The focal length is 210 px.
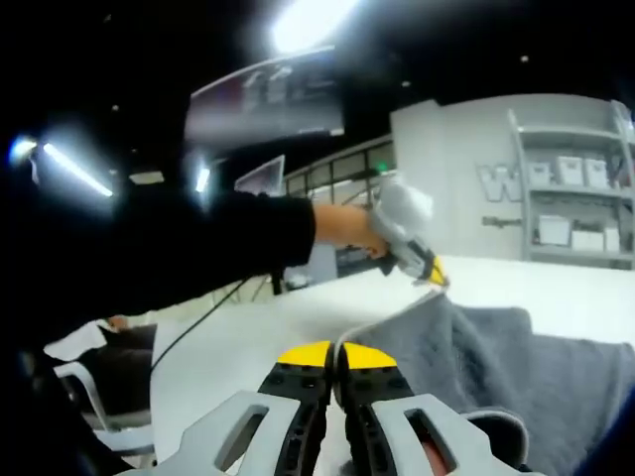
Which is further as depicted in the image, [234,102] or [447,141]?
[447,141]

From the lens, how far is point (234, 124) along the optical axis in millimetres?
556

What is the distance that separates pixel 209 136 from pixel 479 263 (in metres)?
1.187

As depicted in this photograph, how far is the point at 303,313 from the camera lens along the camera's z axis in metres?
0.433

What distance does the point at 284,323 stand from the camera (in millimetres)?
387

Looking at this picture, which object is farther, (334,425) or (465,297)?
(465,297)

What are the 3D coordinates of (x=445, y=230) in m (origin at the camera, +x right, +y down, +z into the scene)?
(1.442, -0.217, 2.359)

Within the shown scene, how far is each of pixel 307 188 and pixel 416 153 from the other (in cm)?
333.4

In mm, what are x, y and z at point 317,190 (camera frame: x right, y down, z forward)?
(-303, -1386, 5005)

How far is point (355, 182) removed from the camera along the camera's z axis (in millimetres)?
4135

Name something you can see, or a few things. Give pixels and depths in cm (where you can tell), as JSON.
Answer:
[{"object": "cable", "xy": [198, 321]}, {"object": "black sleeve", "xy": [238, 243], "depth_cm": 21.9}, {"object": "towel", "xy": [497, 368]}, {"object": "table", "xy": [258, 328], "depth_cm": 36.0}]

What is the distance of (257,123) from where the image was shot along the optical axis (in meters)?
0.537

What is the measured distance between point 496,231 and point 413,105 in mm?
2029

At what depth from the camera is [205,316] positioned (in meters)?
0.395

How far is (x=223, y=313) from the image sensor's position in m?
0.421

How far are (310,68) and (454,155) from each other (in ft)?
8.069

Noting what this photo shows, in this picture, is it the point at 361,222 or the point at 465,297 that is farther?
the point at 465,297

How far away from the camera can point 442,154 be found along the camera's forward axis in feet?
7.288
